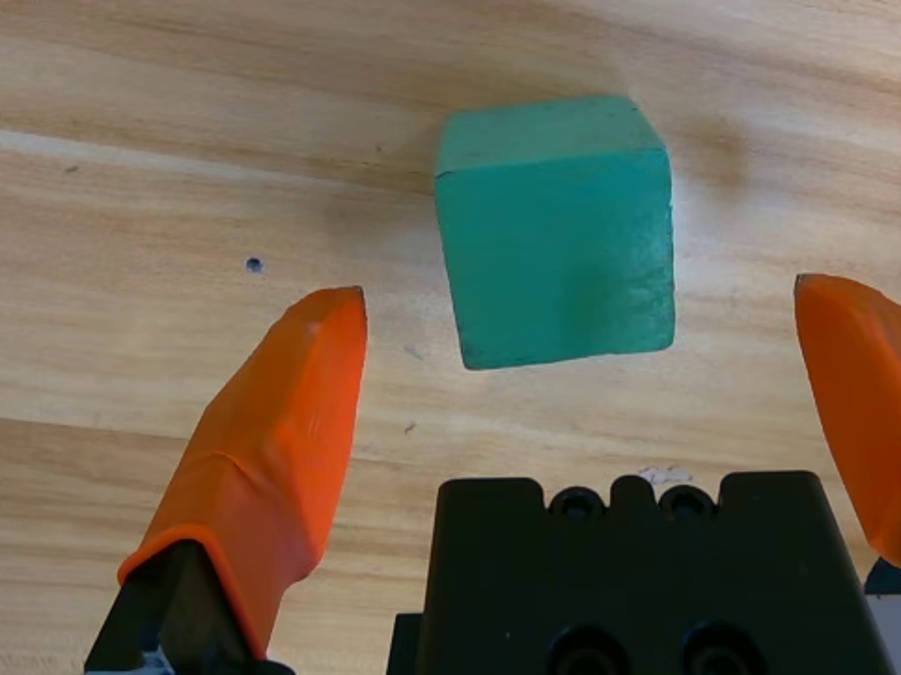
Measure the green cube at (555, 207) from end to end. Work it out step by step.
Real size ≈ 5.2 cm
Endpoints: (544, 104), (572, 356)
Apparent size = √((572 - 544)² + (356 - 104)²) = 254 px
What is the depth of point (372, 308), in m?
0.18
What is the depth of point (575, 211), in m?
0.13
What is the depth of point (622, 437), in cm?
20.0
